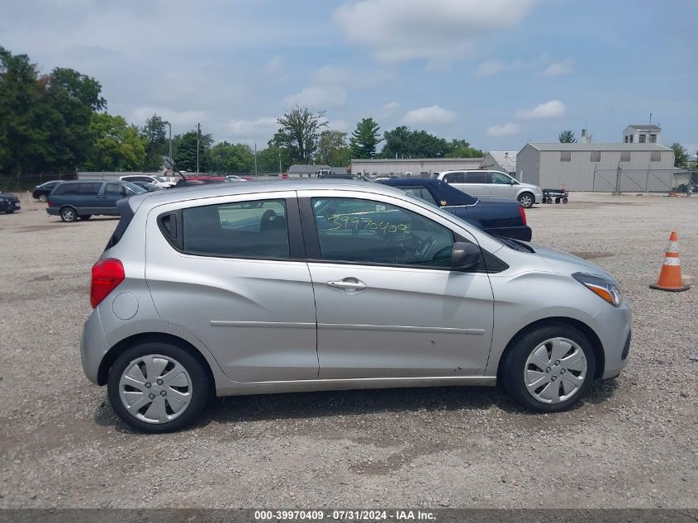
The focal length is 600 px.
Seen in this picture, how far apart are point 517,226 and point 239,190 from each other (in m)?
5.53

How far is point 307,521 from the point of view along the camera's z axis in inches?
129

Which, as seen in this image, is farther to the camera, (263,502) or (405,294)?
(405,294)

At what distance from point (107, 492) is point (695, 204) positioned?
113 ft

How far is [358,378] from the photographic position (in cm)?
444

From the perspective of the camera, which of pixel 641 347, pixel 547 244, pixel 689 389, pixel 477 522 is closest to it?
pixel 477 522

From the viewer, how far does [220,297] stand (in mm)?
4270

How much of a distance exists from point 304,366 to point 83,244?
13725 millimetres

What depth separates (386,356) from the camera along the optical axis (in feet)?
14.4

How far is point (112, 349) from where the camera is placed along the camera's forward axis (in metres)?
4.27

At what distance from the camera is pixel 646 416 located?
4488 mm

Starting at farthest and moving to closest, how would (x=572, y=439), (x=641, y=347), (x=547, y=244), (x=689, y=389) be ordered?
1. (x=547, y=244)
2. (x=641, y=347)
3. (x=689, y=389)
4. (x=572, y=439)

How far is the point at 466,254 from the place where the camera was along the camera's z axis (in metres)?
4.30

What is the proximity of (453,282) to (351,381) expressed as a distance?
105 cm

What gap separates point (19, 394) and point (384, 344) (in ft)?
10.7

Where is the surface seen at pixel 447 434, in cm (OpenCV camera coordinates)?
(70, 123, 427)

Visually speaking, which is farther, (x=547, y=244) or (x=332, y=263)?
(x=547, y=244)

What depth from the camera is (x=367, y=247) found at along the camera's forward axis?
14.7 ft

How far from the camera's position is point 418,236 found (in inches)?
178

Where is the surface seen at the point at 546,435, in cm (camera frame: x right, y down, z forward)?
(139, 123, 422)

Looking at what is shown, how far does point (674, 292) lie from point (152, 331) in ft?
24.2

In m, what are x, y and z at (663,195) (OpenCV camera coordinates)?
(24.27, -5.10, 46.12)

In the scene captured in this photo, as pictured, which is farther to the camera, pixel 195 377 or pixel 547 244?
pixel 547 244
